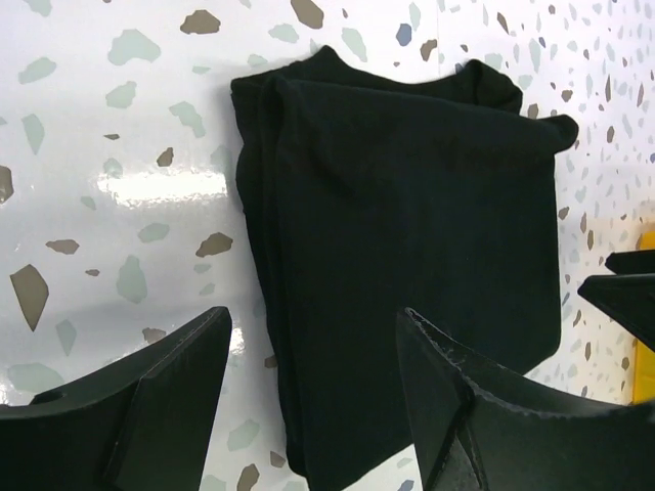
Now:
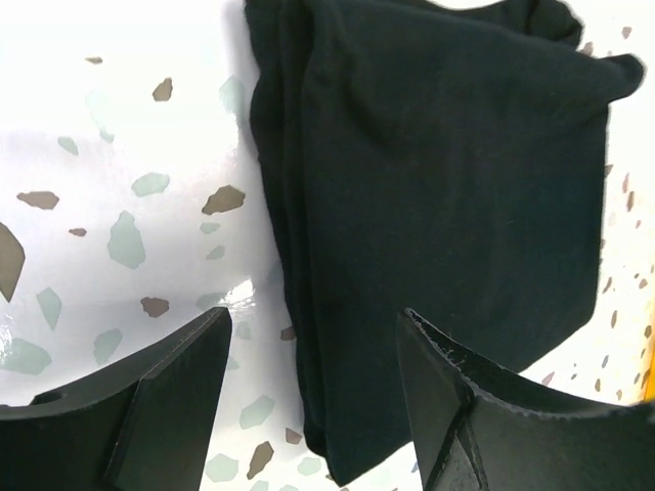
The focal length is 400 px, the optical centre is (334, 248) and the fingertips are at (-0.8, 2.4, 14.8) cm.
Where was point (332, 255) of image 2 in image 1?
[306, 289]
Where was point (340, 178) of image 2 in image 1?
[310, 225]
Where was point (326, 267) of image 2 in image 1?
[301, 299]
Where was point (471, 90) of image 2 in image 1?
[421, 150]
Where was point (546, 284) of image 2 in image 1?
[508, 315]
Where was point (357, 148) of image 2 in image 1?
[324, 201]
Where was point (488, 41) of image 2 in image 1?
[433, 112]
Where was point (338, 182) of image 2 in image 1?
[309, 229]
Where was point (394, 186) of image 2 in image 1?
[358, 231]
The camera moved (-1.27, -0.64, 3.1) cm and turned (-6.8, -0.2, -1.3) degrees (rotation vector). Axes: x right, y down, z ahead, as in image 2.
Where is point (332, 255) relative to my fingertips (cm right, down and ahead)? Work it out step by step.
In image 1: (306, 289)
Lens distortion: small
Without the rotation = (306, 289) rotated by (6.8, 0.2, 1.3) degrees = (307, 241)
Shift in x = 307 - 332 = -25 px
Pixels from centre = 307 - 334 = -27 px
Depth = (focal length × move right - pixels from centre × move ahead) / shift = (400 × (-1.27) - (-27) × 3.1) / (-25) = (-508 - (-83.7)) / (-25) = -424.3 / (-25) = 17.0 cm
Right of the camera = (x - centre x) × depth / focal length = (332 - 334) × 17.0 / 400 = -0.1 cm
Down from the camera = (y - centre y) × depth / focal length = (255 - 248) × 17.0 / 400 = 0.3 cm
Offset = (right, down, depth) - fingertips = (-0.1, 0.3, 17.0) - (-0.8, 2.4, 14.8) = (0.7, -2.1, 2.2) cm
Between the fingers? no
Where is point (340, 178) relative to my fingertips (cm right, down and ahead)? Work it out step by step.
In image 1: (310, 225)
Lens distortion: small
Without the rotation = (310, 225) rotated by (6.8, 0.2, 1.3) degrees = (312, 176)
Shift in x = 312 - 340 = -28 px
Pixels from centre = 312 - 334 = -22 px
Depth = (focal length × move right - pixels from centre × move ahead) / shift = (400 × (-1.27) - (-22) × 3.1) / (-28) = (-508 - (-68.2)) / (-28) = -439.8 / (-28) = 15.7 cm
Right of the camera = (x - centre x) × depth / focal length = (340 - 334) × 15.7 / 400 = 0.2 cm
Down from the camera = (y - centre y) × depth / focal length = (178 - 248) × 15.7 / 400 = -2.7 cm
Offset = (right, down, depth) - fingertips = (0.2, -2.7, 15.7) - (-0.8, 2.4, 14.8) = (1.0, -5.1, 0.9) cm
Between the fingers? no
